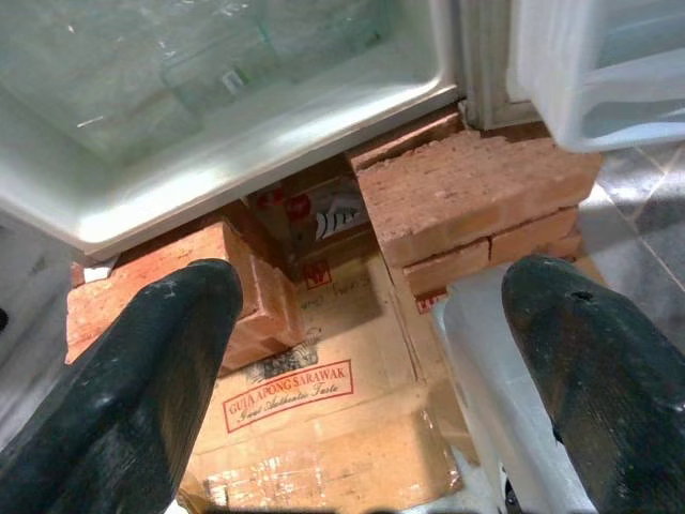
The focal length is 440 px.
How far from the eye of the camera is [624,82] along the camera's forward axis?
23.5 centimetres

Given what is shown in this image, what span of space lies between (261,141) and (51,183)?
0.215 m

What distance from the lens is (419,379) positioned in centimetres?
51.7

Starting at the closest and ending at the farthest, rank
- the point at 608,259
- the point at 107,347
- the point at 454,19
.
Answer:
the point at 107,347 < the point at 454,19 < the point at 608,259

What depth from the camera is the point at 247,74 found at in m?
0.447

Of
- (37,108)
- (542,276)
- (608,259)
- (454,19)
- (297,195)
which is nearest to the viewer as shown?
(542,276)

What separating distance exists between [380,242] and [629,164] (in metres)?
0.394

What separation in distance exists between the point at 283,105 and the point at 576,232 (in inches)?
13.26

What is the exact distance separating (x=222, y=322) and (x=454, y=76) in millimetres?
355

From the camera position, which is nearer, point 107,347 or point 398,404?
point 107,347

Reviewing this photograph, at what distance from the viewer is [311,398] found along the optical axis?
55.1 cm

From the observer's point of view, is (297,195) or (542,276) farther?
(297,195)

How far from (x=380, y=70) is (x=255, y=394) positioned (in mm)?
425

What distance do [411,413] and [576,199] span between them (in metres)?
0.292

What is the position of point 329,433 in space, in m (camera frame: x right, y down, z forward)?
(-0.018, 0.212, 0.525)

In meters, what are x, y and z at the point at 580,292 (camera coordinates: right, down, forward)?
(0.041, 0.006, 0.075)

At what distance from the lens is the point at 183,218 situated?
1.495 feet

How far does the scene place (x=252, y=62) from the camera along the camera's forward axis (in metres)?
0.438

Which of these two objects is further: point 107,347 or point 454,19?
point 454,19

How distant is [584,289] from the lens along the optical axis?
0.249ft

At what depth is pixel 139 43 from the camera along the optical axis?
390 mm

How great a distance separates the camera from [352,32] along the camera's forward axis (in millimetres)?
433

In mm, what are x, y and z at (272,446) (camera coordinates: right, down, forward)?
(-89, 234, 539)
